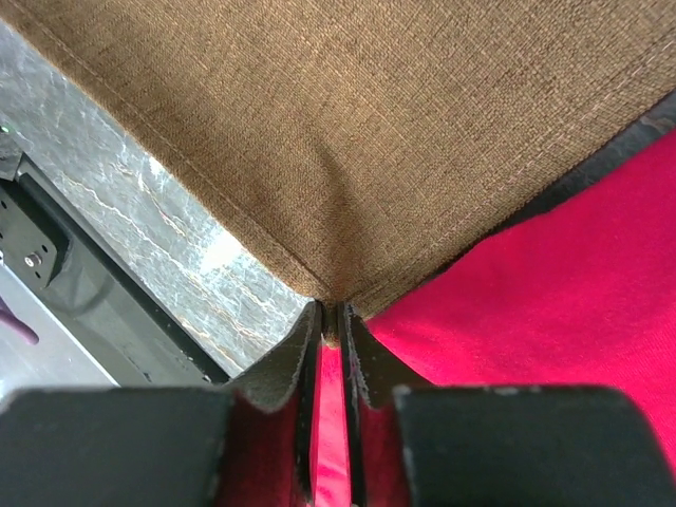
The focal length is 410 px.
Given the point at 182,331 and the point at 80,308, the farther one from the lens is the point at 80,308.
The distance between the camera and the point at 109,67 comes out to 176 mm.
In the real scene, the point at 390,334 and the point at 562,48 are separated by 100 mm, point to point.
Of the point at 390,334 and the point at 562,48, the more remote from the camera is the point at 390,334.
